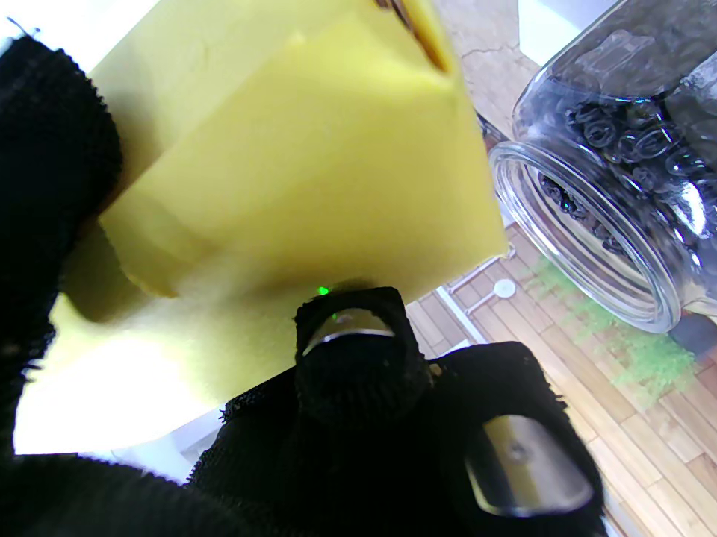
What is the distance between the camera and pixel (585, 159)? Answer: around 5.5 in
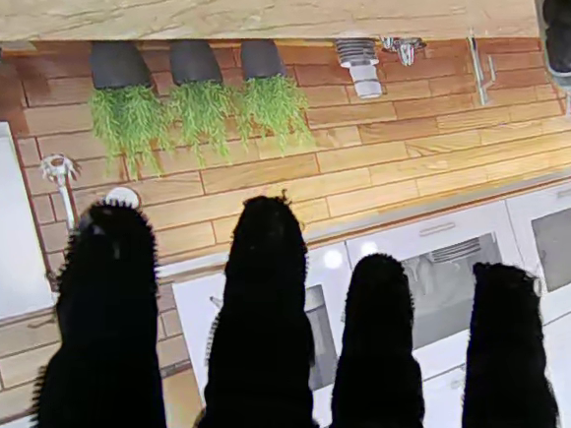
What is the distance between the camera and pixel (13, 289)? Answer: around 20.5 in
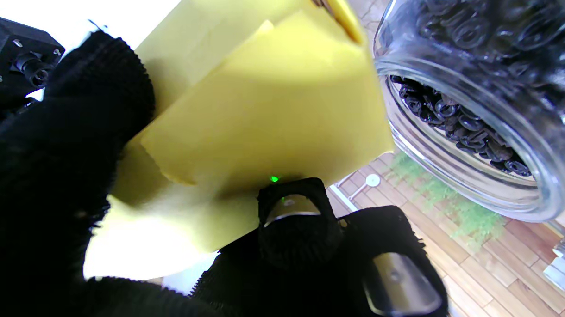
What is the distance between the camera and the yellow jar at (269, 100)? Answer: around 2.8 in
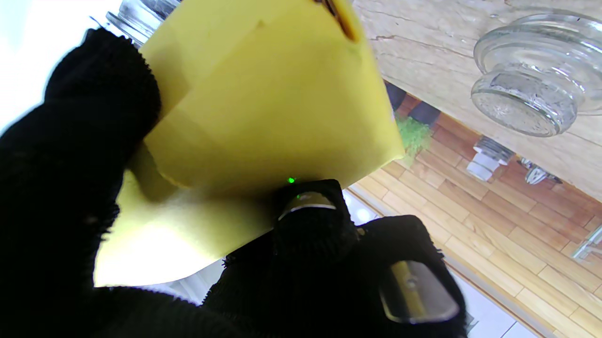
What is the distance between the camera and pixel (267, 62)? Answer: around 2.7 in
